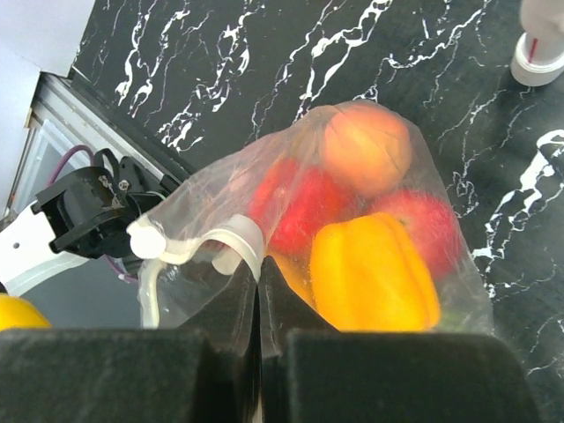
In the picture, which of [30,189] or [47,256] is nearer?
[47,256]

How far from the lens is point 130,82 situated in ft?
1.642

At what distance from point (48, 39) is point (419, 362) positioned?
0.684 metres

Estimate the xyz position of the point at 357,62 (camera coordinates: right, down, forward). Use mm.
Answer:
(71, -141, 366)

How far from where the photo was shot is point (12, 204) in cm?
64.7

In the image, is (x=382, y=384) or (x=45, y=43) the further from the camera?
(x=45, y=43)

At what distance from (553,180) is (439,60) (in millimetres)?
133

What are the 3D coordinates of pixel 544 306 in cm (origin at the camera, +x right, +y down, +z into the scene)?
(20.5, 7.4, 30.6)

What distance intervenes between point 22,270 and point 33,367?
1.262 ft

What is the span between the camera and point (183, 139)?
0.464m

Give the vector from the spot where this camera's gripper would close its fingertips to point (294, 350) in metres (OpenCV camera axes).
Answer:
(0.011, -0.008, -0.115)

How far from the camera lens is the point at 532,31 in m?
0.204

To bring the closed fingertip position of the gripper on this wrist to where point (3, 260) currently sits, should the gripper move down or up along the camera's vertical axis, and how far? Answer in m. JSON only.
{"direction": "down", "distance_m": 0.025}

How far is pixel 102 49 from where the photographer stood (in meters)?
0.524

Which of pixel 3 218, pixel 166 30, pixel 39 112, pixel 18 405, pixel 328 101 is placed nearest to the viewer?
pixel 18 405

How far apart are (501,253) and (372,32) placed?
226 millimetres

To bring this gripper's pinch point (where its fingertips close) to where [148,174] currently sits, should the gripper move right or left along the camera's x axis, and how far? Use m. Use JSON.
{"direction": "left", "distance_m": 0.163}

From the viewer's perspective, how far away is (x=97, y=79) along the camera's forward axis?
532 millimetres

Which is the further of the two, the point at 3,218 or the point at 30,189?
the point at 3,218

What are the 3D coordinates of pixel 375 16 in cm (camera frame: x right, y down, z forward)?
(8.6, -18.0, 35.7)

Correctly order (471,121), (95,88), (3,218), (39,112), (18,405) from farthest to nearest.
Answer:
(3,218) > (39,112) > (95,88) > (471,121) > (18,405)

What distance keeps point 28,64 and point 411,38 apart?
0.540 m

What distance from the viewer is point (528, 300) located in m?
0.311

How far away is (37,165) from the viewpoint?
0.608m

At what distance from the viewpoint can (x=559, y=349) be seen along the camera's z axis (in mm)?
303

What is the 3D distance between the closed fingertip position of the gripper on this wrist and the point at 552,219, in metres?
0.267

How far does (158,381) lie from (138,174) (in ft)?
1.625
